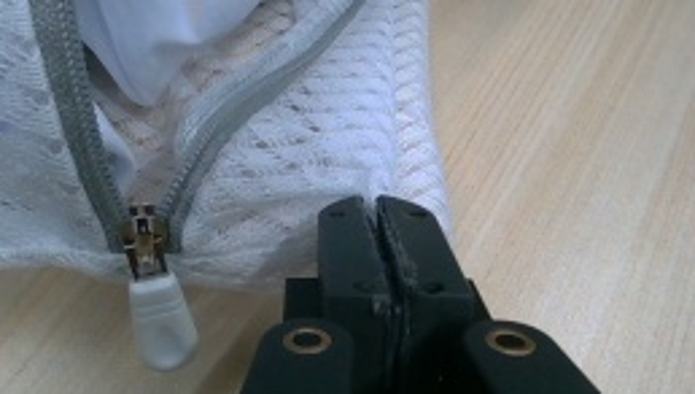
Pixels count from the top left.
**Distance from camera: which is greater, the spot at (208,317) or the spot at (558,209)?**
the spot at (558,209)

**Please tell me whether the spot at (321,130) or the spot at (478,201) is farther from the camera.**
the spot at (478,201)

**Distance of the spot at (114,333) from the lens? Report lengths in mm. No need to be exact. Spell it out.**
one hundred twenty-three millimetres

**Checking: how far is the spot at (418,52) from my camera right now? Report lengths in mm. No need to be exact. Spell it out.**
one hundred sixty-seven millimetres

**How far off is the spot at (548,362) from whoever took this picture? Report lengths in mm. No need to be exact. Spell it out.**
sixty-seven millimetres

